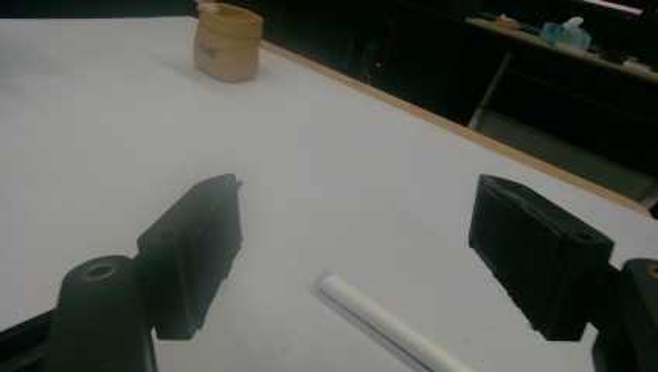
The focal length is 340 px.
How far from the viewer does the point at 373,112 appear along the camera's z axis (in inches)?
17.87

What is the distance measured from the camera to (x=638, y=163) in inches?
53.51

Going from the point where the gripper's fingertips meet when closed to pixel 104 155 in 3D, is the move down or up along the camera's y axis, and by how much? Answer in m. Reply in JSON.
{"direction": "up", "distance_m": 0.030}

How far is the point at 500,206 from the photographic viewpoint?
86 millimetres

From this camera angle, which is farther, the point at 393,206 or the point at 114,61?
the point at 114,61

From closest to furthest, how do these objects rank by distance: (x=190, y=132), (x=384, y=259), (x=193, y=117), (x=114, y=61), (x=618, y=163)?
(x=384, y=259), (x=190, y=132), (x=193, y=117), (x=114, y=61), (x=618, y=163)

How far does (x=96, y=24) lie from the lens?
498 millimetres

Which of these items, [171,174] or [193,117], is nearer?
[171,174]

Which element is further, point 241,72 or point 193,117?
point 241,72

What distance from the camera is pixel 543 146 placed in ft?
5.003

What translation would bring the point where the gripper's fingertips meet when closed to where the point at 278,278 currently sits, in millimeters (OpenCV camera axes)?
(-39, 50, 92)

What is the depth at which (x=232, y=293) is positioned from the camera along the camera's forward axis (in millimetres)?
189

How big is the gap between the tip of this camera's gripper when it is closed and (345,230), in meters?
0.143

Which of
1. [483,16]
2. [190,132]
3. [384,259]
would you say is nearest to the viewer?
[384,259]

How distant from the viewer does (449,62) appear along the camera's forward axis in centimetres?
159.1

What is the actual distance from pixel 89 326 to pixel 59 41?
517mm

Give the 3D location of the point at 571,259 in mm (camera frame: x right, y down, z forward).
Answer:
(48, 15, 66)

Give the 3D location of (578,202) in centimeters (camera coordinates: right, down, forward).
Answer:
(27.8, 1.9, 37.3)

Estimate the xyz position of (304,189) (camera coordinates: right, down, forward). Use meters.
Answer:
(-0.020, 0.004, 0.281)

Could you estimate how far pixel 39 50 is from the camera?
385mm

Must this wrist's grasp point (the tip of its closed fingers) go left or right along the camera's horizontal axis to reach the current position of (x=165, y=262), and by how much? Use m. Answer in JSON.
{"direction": "left", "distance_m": 0.040}

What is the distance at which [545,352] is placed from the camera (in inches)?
8.03

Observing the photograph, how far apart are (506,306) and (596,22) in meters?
1.610

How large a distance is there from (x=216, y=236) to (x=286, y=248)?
0.487 feet

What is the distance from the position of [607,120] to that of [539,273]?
170.6 cm

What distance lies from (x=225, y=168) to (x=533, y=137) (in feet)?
5.345

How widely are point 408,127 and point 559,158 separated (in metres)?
1.420
